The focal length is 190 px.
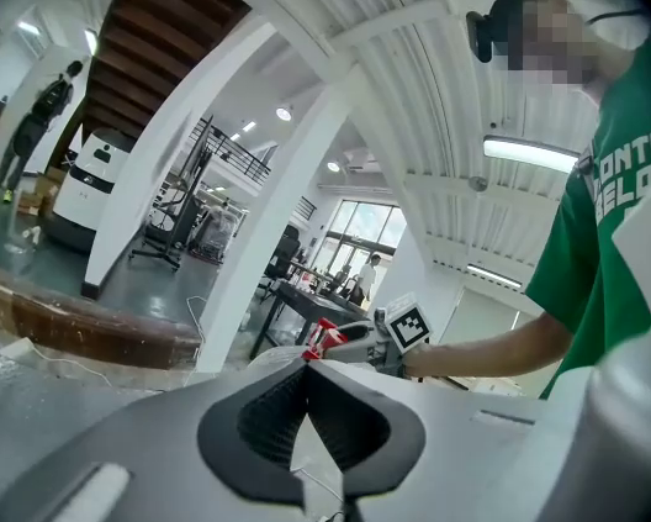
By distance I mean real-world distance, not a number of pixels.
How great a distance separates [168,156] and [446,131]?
301.8cm

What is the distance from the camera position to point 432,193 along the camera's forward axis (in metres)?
2.616

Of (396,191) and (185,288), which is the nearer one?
(185,288)

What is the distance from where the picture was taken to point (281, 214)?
4.005 ft

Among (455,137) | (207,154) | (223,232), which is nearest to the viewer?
(455,137)

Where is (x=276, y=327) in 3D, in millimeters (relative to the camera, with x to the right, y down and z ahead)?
(-534, 742, 1947)

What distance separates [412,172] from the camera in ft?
7.937

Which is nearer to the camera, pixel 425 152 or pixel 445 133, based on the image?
pixel 445 133

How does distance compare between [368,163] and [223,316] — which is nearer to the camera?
[223,316]

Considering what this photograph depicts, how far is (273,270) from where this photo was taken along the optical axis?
2774 mm

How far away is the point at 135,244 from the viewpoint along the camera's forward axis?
173.4cm

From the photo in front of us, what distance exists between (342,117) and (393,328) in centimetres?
164.8

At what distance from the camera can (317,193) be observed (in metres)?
7.947

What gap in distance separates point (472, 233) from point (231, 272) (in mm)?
3694

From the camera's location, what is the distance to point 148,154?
29.49 inches

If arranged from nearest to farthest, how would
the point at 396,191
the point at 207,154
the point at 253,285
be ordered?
the point at 253,285 < the point at 207,154 < the point at 396,191

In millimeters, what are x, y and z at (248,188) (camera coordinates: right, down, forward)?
(-2867, -2797, 6491)

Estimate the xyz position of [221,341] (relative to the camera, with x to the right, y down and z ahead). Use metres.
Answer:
(-0.736, 0.572, 1.139)

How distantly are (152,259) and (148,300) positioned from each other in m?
1.042

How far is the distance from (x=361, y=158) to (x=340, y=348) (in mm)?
7082

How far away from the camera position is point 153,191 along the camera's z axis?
1991mm

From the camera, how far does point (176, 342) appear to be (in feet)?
2.979

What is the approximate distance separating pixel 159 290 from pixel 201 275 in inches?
38.03
